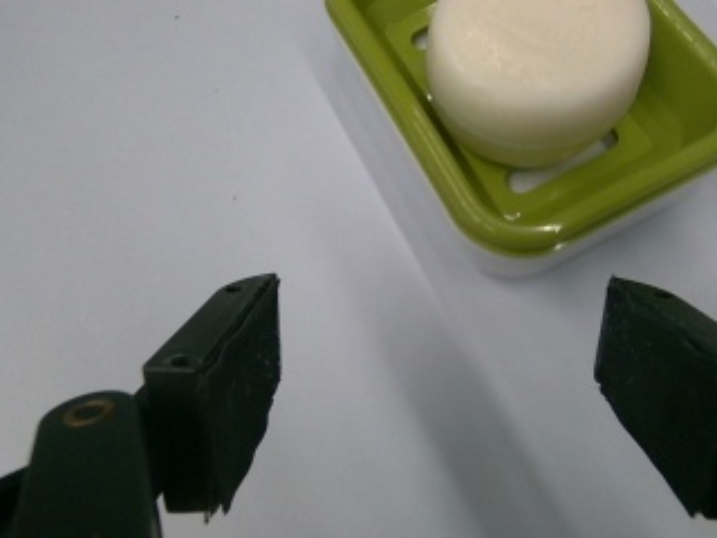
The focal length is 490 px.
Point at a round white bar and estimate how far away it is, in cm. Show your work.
Position in the image: (536, 70)
Edge pixels: (429, 84), (639, 84)
Size in the image = 639 - 429 = 210 px
Physical size ≈ 5.9 cm
Depth = focal length · physical size / size in the image = 490 · 5.9 / 210 = 13.8 cm
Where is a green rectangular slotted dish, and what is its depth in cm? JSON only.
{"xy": [691, 124], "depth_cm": 15.3}
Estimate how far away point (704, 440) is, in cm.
6.7
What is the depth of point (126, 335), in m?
0.17
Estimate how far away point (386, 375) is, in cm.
15.9
